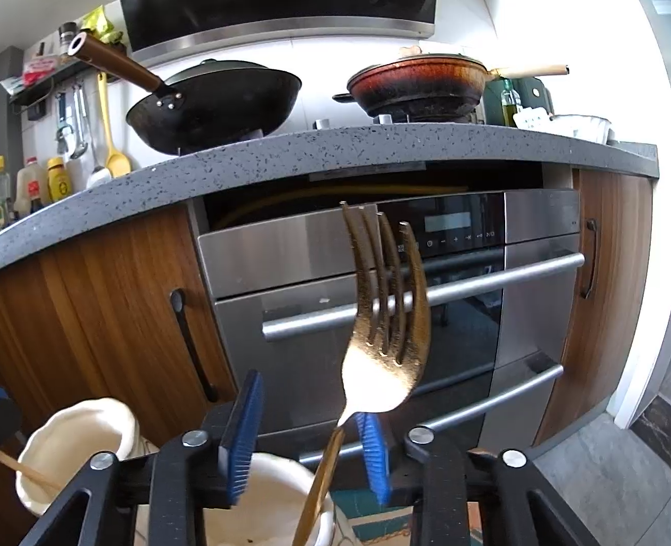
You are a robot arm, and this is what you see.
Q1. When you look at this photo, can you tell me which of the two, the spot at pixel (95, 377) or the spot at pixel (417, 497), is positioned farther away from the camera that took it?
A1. The spot at pixel (95, 377) is more distant.

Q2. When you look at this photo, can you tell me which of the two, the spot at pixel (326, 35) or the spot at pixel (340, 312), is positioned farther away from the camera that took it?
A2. The spot at pixel (326, 35) is more distant.

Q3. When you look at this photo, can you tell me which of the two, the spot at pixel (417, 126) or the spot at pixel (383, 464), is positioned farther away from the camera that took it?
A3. The spot at pixel (417, 126) is more distant.

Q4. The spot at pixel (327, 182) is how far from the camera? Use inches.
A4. Roughly 17.5 inches from the viewpoint.

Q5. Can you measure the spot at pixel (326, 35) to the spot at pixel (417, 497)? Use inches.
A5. About 41.0 inches apart.

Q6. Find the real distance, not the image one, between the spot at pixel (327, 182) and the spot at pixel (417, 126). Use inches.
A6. Around 6.7 inches.

